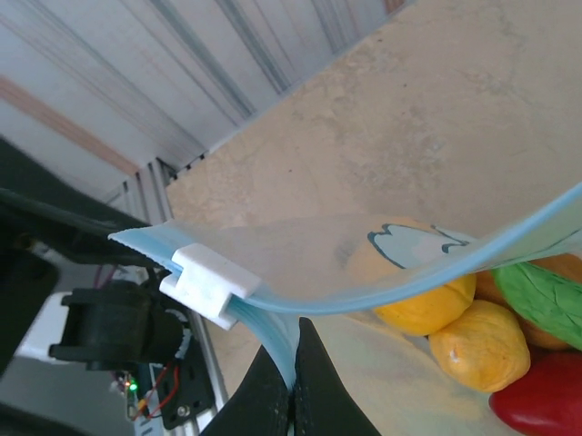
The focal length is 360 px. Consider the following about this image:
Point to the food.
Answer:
[423, 308]

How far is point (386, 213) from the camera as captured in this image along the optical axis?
0.406 metres

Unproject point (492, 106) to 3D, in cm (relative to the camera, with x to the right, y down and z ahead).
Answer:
(23.0, -12.3, 40.1)

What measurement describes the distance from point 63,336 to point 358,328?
275mm

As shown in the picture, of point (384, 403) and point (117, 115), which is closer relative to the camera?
point (384, 403)

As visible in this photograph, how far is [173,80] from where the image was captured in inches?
21.00

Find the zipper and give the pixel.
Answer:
(382,298)

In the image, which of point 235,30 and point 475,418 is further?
point 235,30

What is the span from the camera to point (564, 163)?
34.7cm

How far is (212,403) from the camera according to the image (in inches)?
15.90

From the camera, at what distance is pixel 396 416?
304 mm

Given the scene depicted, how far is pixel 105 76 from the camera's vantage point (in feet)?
1.616

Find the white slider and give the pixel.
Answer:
(210, 284)

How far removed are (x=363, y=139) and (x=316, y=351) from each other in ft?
1.370

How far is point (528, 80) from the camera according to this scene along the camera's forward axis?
0.394 meters

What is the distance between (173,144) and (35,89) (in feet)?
0.678

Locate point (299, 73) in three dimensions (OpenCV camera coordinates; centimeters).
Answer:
(1.8, -24.4, 61.0)

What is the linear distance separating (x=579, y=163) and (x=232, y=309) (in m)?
0.400

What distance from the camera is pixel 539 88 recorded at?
386 millimetres

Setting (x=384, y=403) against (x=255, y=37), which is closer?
(x=384, y=403)
